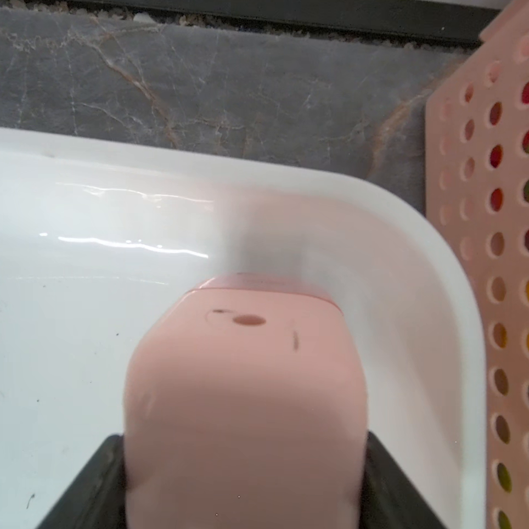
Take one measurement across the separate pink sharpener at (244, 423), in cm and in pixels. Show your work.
Actual size ≈ 4.8 cm
Endpoints: (125, 423), (366, 423)
Size in pixels = 366 - 125 = 241 px
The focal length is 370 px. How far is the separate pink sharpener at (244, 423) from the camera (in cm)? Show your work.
Distance = focal length * actual size / size in pixels = 370 * 4.8 / 241 = 7.4 cm
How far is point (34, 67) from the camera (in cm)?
18.4
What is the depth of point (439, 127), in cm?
17.2
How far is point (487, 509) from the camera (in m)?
0.13
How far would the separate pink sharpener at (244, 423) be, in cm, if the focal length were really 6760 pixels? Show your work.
Distance = focal length * actual size / size in pixels = 6760 * 4.8 / 241 = 134.6 cm
